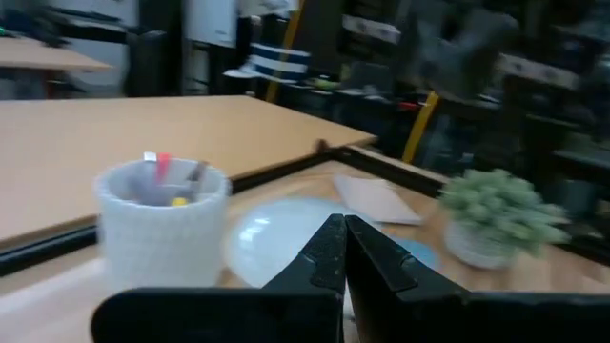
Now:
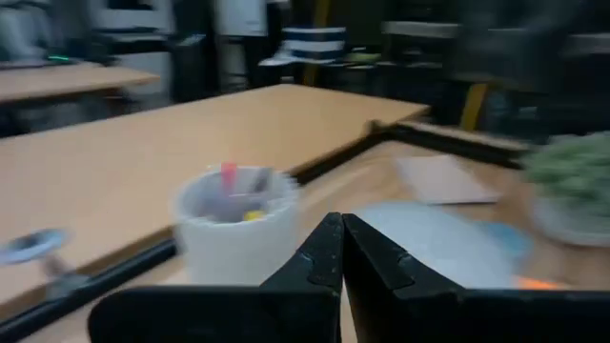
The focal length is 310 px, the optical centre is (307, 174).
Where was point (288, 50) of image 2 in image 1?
[253, 64]
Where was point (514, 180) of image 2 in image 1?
[436, 208]
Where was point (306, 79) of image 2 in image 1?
[268, 96]
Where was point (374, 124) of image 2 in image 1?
[322, 143]
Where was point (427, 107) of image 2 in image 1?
[374, 137]
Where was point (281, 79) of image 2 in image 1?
[245, 93]
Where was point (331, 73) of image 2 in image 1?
[291, 94]
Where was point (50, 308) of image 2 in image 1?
out of view
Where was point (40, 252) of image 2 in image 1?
out of view
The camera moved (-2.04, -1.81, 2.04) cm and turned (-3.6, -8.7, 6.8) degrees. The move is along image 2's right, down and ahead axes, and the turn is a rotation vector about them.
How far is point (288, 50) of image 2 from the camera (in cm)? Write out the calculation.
In image 1: (253, 64)
Lens distortion: small
Without the rotation = (253, 64) rotated by (3.6, 8.7, -6.8) degrees = (286, 48)
Disparity in x = 286 - 288 = -2 px, too small to triangulate
Depth by eye ≈ 266.6 cm
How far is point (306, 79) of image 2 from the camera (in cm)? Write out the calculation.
In image 1: (268, 96)
Lens distortion: small
Without the rotation = (268, 96) rotated by (3.6, 8.7, -6.8) degrees = (305, 78)
Disparity in x = 305 - 306 = -1 px, too small to triangulate
Depth by eye ≈ 265.9 cm
